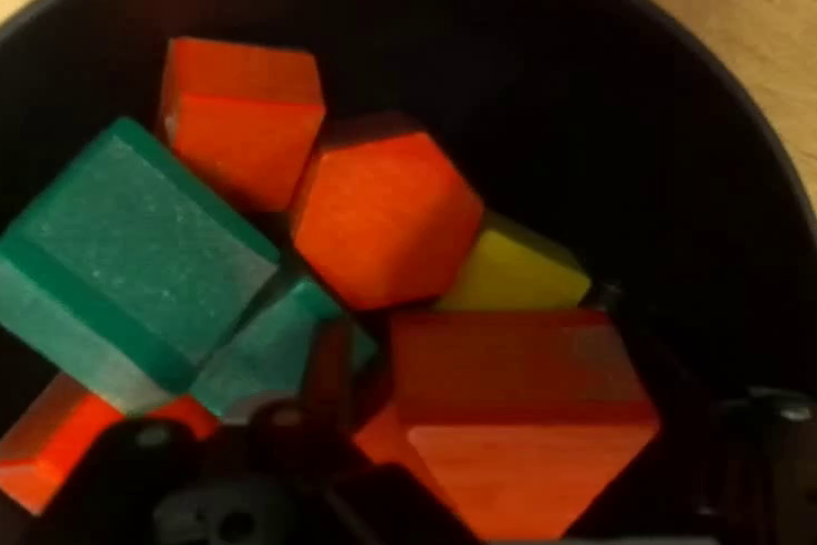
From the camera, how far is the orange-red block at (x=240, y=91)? Around 15.0 centimetres.
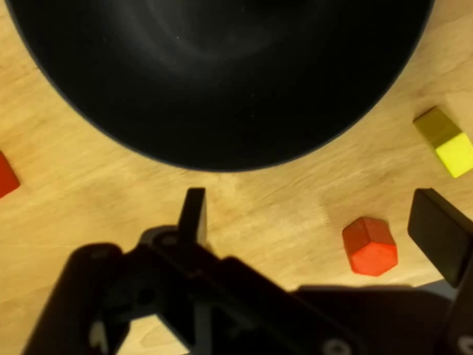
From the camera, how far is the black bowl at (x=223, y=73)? Around 22.4 centimetres.
